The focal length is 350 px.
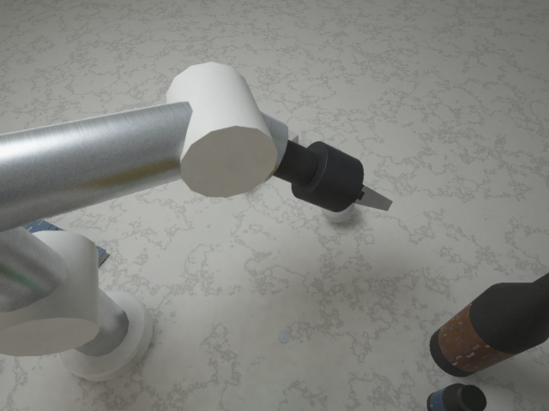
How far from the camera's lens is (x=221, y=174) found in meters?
0.378

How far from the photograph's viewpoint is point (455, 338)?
480mm

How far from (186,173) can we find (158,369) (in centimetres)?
36.5

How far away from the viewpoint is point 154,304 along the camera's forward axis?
61.7cm

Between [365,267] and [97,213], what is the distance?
22.17 inches

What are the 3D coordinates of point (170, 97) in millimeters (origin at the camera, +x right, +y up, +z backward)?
(-120, 124, -398)

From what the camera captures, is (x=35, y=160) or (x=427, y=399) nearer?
(x=35, y=160)

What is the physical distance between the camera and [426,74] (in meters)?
1.008

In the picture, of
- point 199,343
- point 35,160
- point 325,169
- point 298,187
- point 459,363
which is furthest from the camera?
point 199,343

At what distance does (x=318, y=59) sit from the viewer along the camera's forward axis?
1.065 metres

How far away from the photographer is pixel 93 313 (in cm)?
41.0

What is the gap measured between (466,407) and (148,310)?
493 mm

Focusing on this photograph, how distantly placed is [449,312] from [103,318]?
55.2cm

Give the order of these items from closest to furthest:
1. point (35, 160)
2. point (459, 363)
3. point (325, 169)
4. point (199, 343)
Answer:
point (35, 160) < point (325, 169) < point (459, 363) < point (199, 343)

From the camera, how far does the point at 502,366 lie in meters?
0.547

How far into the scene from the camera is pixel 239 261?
664 millimetres

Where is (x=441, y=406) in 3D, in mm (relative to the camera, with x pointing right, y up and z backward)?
(226, -272, -469)

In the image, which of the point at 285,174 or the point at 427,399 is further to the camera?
the point at 427,399

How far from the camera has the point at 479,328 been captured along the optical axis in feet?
1.390

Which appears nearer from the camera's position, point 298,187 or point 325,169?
point 325,169

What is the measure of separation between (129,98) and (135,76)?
0.350 ft

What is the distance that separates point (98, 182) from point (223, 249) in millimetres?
386

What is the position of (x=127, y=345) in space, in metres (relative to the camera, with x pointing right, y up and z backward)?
(-0.230, -0.219, -0.542)
